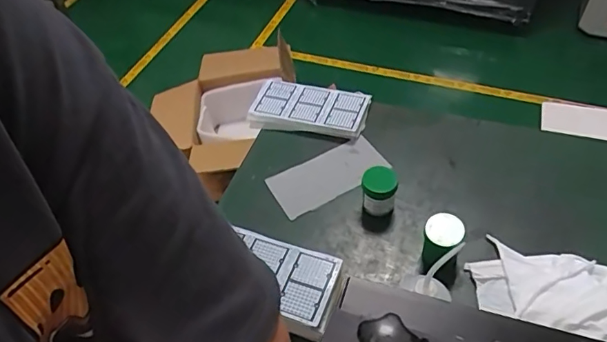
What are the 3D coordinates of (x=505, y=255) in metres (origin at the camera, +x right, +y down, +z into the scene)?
(0.346, 0.145, 0.836)

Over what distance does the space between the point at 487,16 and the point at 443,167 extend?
189.7 cm

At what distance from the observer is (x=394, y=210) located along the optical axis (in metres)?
0.919

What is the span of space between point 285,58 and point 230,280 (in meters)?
1.249

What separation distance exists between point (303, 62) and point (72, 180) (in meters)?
2.620

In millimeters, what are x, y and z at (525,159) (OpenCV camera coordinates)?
(477, -24, 1047)

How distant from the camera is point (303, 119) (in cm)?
108.2

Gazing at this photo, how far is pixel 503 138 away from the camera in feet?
3.460

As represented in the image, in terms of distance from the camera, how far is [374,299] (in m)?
0.360

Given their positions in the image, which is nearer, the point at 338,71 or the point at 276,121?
the point at 276,121

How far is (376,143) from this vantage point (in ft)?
3.411

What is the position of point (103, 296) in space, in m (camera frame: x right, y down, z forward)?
(-0.096, 0.060, 0.234)

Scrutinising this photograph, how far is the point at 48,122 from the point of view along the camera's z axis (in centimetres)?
20.1

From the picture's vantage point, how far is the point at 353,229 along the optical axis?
0.900 meters

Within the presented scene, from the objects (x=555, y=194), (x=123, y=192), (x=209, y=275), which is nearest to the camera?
(x=123, y=192)

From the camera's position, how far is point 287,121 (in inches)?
42.73

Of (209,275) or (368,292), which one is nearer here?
(209,275)

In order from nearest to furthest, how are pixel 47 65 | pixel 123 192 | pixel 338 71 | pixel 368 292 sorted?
pixel 47 65, pixel 123 192, pixel 368 292, pixel 338 71

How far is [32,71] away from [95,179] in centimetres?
5.2

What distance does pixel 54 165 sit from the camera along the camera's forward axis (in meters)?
0.203

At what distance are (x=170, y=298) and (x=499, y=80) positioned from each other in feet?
8.816

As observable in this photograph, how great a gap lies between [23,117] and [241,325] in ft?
0.521
